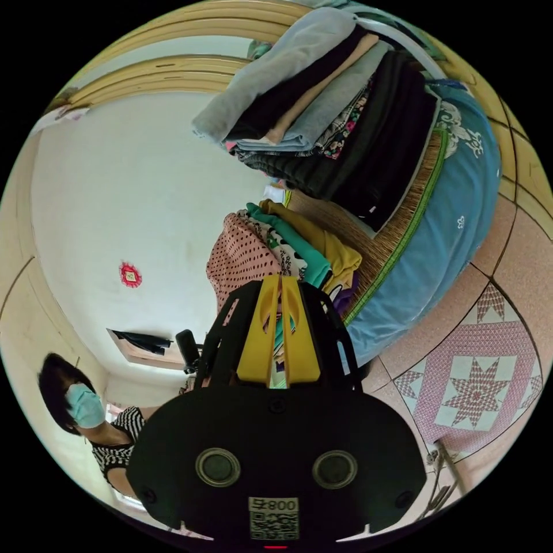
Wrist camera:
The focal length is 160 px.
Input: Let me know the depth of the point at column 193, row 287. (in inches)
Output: approx. 56.9 in
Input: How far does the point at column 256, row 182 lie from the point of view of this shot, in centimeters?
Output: approx. 99.3 cm
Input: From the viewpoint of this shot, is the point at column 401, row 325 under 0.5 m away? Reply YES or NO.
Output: YES
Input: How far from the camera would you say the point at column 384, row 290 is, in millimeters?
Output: approx. 253 mm
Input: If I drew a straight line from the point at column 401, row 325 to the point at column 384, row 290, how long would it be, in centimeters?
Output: approx. 10.8 cm
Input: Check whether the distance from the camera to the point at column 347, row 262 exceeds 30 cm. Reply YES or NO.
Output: NO
